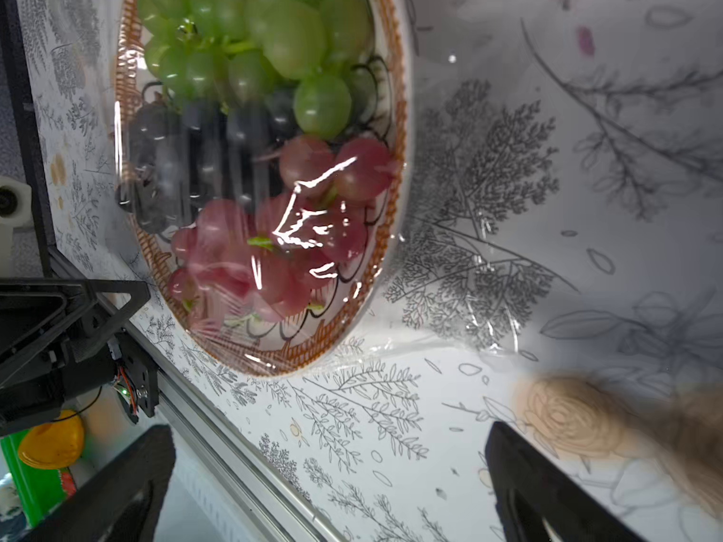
(1) i need the depth for the plastic wrap at 264,105
(A) 34mm
(B) 117mm
(C) 63mm
(D) 18mm
Solution: B
(2) For the plastic wrap at 264,105, what's the left/right correction for the gripper?
(A) right 23mm
(B) left 23mm
Solution: B
